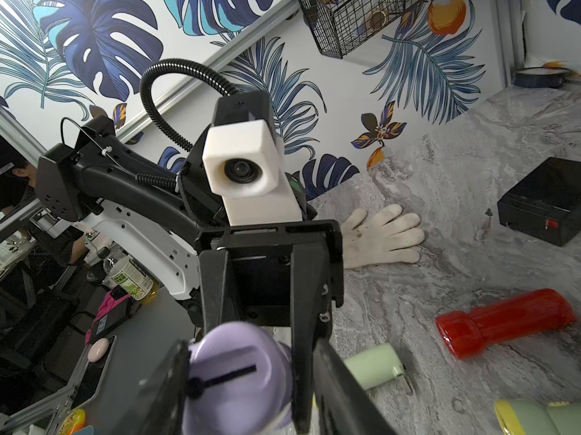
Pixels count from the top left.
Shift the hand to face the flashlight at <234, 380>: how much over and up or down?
Left: 0.7 cm and down: 0.7 cm
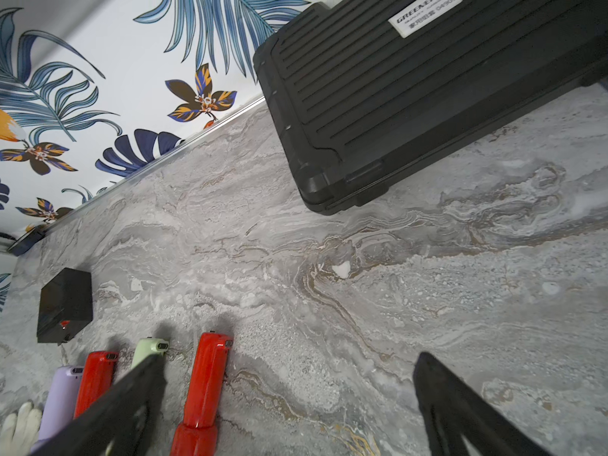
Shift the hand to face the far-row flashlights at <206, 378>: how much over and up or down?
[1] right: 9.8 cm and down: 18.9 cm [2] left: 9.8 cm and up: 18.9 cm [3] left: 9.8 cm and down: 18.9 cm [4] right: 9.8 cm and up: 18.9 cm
[3]
